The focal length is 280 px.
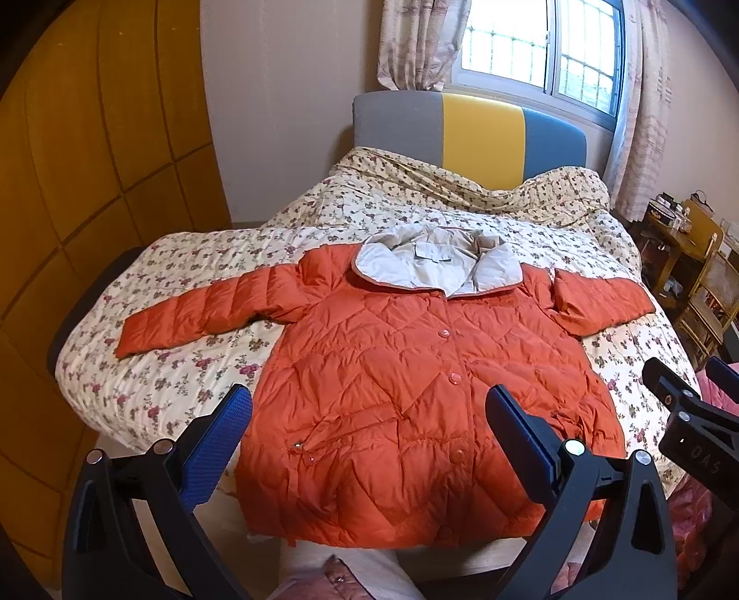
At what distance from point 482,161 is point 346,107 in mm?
750

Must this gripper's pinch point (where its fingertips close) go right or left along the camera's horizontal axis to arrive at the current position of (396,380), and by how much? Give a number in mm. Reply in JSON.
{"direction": "right", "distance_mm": 34}

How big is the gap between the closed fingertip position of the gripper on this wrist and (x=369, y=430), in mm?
197

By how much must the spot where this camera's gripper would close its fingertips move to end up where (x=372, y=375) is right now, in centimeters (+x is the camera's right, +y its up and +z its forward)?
(0.4, -4.5, 21.4)

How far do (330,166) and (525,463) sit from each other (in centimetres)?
165.2

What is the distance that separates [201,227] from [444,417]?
168.1 cm

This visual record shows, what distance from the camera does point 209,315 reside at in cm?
43.2

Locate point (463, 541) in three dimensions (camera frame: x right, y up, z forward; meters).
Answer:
(0.106, -0.260, 0.229)

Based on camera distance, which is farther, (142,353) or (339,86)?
(339,86)

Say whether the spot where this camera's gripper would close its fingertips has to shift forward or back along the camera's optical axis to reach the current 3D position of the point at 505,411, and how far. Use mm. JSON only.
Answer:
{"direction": "back", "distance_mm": 37}

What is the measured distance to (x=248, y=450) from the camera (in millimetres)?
277

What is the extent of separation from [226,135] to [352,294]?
1.592m

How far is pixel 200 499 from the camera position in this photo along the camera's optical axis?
0.064 metres

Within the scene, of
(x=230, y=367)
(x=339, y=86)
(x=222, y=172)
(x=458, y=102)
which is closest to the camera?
(x=230, y=367)

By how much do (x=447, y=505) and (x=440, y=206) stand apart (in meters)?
1.116

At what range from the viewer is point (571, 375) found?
341 mm

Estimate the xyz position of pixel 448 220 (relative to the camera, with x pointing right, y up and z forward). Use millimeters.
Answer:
(245, 277, 834)

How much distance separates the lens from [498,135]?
96.9 centimetres

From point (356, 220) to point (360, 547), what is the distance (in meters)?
0.774

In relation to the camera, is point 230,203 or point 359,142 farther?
point 230,203

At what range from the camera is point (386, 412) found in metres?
0.317

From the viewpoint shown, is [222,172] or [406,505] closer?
[406,505]

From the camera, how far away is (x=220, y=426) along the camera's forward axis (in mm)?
85

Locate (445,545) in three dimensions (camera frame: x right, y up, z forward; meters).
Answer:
(0.086, -0.266, 0.231)

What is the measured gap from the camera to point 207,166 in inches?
54.00

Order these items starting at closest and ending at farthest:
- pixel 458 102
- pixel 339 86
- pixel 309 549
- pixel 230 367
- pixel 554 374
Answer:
pixel 309 549 < pixel 554 374 < pixel 230 367 < pixel 458 102 < pixel 339 86

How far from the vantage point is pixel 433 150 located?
1.038 metres
